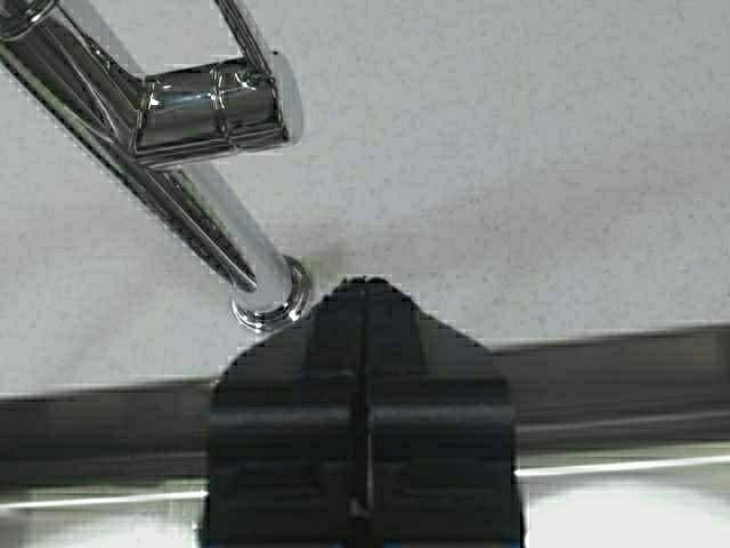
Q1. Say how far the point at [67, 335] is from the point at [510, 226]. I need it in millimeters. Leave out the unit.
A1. 303

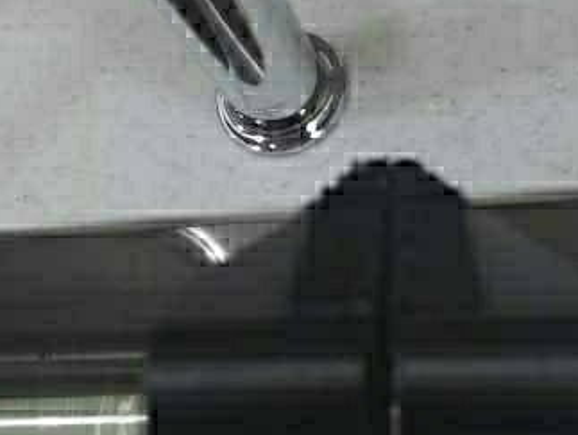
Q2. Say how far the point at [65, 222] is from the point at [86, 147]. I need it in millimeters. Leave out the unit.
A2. 33

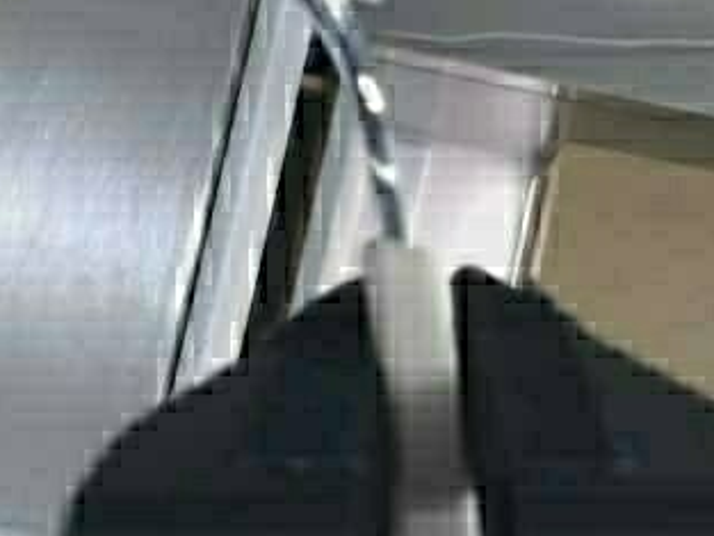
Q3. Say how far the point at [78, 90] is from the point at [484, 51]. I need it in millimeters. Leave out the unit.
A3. 1219

